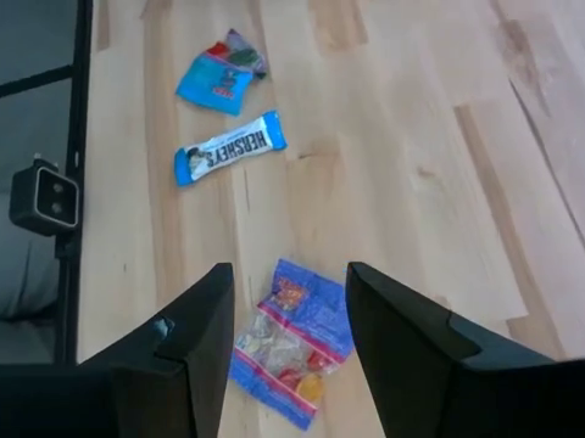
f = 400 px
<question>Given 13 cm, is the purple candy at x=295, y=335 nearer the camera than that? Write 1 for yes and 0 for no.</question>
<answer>0</answer>
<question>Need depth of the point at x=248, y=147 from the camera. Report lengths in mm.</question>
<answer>315 mm</answer>
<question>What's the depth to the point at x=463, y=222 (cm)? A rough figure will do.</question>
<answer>28 cm</answer>
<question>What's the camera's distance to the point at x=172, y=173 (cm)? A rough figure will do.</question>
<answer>33 cm</answer>
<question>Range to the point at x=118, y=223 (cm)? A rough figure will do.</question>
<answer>33 cm</answer>
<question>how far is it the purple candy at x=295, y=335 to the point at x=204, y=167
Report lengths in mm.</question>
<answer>150 mm</answer>
